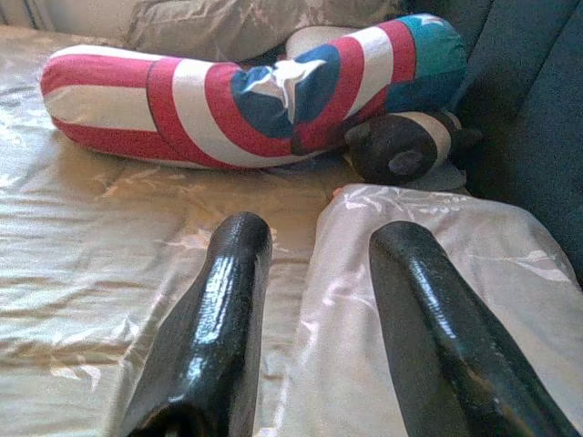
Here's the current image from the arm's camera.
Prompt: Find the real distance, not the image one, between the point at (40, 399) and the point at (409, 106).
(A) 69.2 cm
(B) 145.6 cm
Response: (A)

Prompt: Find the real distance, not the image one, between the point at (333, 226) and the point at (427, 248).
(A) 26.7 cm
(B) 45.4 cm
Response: (B)

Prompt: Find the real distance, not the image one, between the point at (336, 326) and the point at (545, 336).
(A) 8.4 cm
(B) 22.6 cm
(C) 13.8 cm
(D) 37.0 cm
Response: (B)

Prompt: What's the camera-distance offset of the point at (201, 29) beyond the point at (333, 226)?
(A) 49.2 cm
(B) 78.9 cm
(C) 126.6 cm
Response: (A)

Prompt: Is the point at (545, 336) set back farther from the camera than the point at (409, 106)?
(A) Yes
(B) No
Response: (B)

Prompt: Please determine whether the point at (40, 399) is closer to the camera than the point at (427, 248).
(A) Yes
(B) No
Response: (B)

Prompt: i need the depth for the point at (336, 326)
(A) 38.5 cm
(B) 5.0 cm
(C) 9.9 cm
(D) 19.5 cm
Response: (A)

